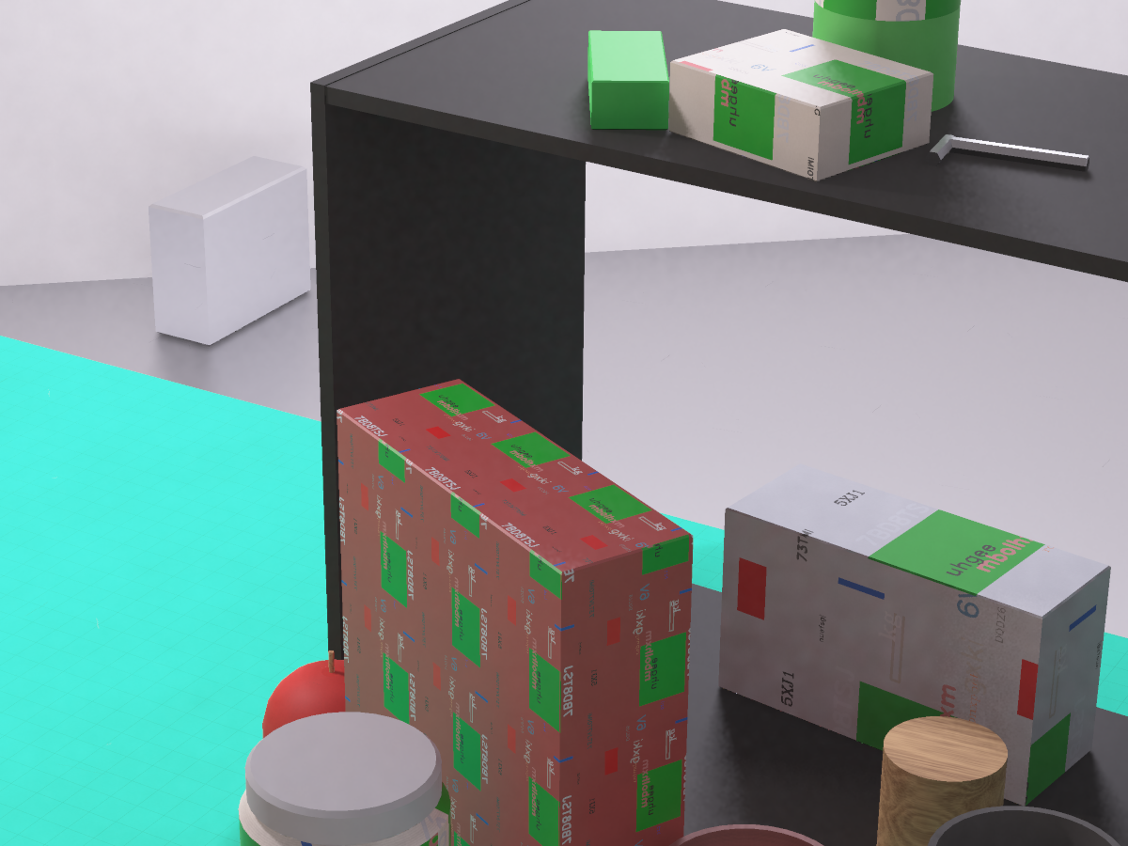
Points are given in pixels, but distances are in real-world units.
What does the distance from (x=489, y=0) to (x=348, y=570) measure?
9.979 ft

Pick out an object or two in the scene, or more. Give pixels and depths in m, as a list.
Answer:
- box (910, 621): 1.213 m
- jar (345, 785): 0.997 m

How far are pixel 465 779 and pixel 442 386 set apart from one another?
0.162m

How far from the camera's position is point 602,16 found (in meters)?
1.238

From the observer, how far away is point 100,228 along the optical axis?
412.6cm

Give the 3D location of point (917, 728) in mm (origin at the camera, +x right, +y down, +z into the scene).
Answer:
(150, 130, 1156)

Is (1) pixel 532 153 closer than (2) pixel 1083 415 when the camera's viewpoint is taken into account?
Yes

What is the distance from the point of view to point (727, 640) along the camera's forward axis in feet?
4.222

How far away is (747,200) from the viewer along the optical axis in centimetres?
429.6

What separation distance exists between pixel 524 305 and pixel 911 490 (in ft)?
7.411

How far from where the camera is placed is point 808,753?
124.7 cm

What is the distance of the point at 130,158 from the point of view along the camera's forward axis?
13.412ft

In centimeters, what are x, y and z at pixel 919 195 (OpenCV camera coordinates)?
(13.4, -8.6, 102.8)

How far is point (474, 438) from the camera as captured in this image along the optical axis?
1.073 metres

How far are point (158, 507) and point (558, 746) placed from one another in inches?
21.08

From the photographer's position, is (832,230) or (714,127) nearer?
(714,127)

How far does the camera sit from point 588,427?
145.41 inches

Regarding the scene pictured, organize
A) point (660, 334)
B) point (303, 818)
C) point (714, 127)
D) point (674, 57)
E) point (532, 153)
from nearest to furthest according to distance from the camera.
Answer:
point (303, 818) → point (714, 127) → point (674, 57) → point (532, 153) → point (660, 334)
